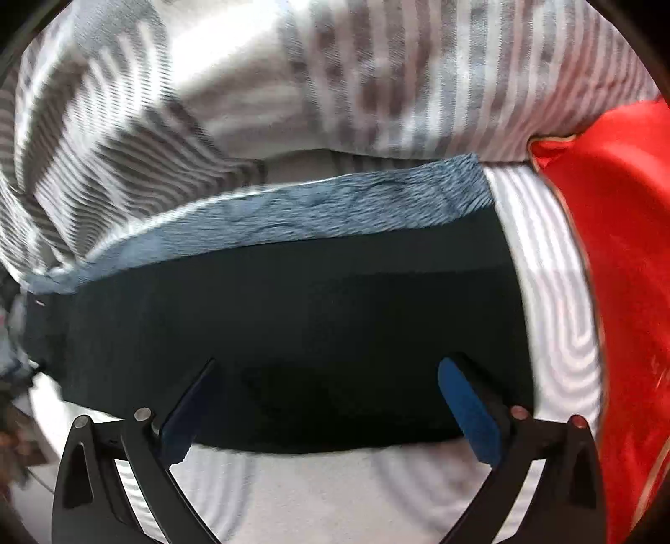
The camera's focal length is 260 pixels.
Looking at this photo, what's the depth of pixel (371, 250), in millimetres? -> 149 mm
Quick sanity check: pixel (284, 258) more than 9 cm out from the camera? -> yes
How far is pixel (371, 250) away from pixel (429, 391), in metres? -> 0.086 m
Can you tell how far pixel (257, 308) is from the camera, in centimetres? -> 14.9 cm
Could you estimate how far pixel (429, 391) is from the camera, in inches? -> 4.8 in
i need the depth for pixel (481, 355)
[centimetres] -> 12.2 cm
